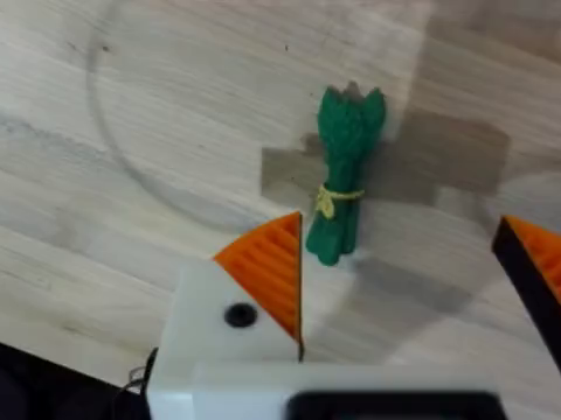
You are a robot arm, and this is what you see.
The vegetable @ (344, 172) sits nine inches from the camera.
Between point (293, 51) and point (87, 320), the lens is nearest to point (293, 51).
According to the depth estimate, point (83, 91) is ten inches from the camera.
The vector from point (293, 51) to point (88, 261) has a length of eight inches.
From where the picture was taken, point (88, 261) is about thirteen inches away.
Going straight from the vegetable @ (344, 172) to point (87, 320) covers ten inches.
